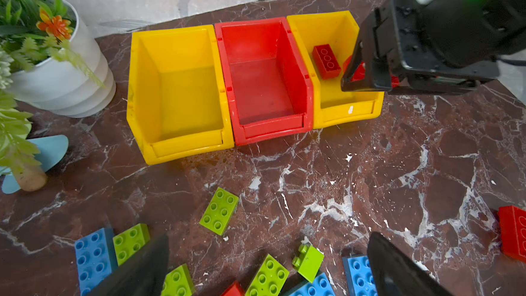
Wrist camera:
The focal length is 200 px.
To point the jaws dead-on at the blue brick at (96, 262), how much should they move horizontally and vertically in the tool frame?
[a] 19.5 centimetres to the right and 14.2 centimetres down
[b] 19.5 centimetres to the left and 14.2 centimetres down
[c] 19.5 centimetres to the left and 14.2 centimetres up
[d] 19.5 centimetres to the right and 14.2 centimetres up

[b] 19.5 centimetres to the left and 14.2 centimetres down

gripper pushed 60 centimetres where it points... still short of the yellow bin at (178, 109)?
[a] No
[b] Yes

[a] No

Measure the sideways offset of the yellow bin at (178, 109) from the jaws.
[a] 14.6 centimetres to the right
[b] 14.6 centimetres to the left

[b] 14.6 centimetres to the left

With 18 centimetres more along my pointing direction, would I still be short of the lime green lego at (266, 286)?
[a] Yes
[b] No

[b] No

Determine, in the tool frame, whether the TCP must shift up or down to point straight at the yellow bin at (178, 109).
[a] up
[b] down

[b] down

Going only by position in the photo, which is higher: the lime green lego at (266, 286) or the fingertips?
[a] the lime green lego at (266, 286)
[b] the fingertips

[b] the fingertips

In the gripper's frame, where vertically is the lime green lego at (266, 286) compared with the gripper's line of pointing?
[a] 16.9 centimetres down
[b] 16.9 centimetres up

[a] 16.9 centimetres down

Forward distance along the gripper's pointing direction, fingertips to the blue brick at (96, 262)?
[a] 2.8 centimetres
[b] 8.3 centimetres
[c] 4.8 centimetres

[b] 8.3 centimetres

